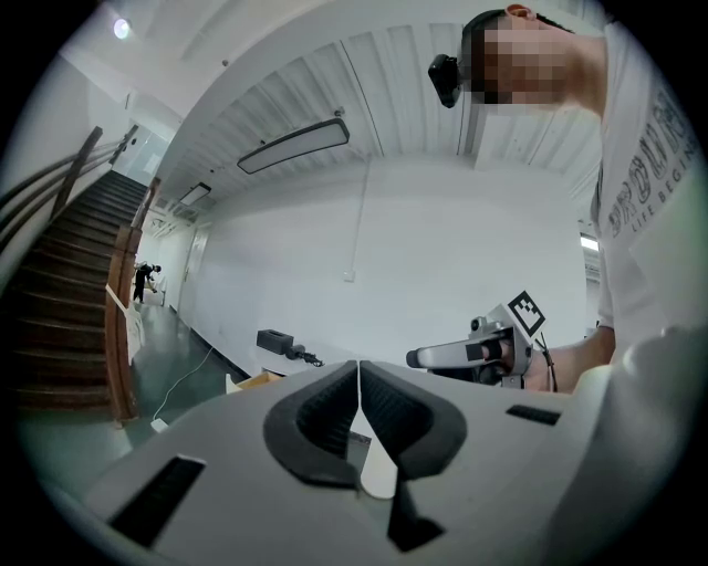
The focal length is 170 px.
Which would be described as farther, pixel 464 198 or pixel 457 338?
pixel 464 198

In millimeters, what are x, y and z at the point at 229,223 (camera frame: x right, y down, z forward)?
(-2029, -932, 2250)

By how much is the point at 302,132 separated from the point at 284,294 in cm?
140.4

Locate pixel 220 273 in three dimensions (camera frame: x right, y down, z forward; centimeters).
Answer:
(-199.0, -11.4, 208.4)

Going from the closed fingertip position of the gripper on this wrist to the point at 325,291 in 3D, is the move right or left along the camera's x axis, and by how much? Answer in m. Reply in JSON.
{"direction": "left", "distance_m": 0.257}

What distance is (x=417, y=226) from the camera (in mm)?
1240

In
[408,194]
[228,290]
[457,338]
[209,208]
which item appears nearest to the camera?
[457,338]

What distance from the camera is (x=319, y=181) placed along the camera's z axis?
5.517ft

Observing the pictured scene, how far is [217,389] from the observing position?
4.036 ft

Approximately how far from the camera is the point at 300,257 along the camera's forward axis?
1.566 metres

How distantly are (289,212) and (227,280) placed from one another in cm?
129.6

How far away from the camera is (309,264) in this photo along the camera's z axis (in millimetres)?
1514

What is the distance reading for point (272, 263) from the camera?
1.688 metres

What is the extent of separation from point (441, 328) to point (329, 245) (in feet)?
3.738

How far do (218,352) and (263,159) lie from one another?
2448 mm

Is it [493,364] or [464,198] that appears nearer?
[493,364]

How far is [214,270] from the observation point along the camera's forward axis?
218.9 cm

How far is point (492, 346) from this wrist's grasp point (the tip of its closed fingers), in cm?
18.2

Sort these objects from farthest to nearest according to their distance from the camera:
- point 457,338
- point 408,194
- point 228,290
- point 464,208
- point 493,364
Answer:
point 228,290, point 408,194, point 464,208, point 457,338, point 493,364

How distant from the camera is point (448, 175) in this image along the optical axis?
121.4 centimetres

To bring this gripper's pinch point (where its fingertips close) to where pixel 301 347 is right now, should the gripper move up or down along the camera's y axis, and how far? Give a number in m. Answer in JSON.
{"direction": "down", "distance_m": 0.352}

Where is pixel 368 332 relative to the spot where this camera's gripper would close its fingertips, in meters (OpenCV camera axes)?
(0.097, 0.332, 1.116)

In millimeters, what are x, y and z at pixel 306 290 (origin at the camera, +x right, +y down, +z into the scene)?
(-435, 81, 1474)

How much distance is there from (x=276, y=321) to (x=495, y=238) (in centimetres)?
204.3

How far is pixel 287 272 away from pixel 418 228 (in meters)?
1.274

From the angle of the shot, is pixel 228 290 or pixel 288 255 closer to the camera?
pixel 288 255

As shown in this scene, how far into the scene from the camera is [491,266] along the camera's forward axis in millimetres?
1006
